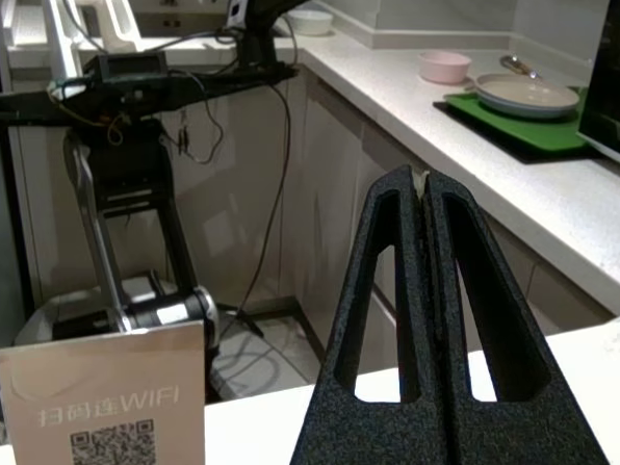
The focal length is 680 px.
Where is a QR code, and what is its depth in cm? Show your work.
Location: (115, 448)
Endpoints: (73, 462), (155, 447)
Span in the image = sqrt((155 - 73)^2 + (462 - 447)^2) = 83 px
Physical span ≈ 4.4 cm
Distance = focal length * physical span / span in the image = 680 * 4.4 / 83 = 36.0 cm
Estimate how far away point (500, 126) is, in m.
1.13
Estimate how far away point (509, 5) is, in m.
1.75
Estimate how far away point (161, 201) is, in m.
1.36
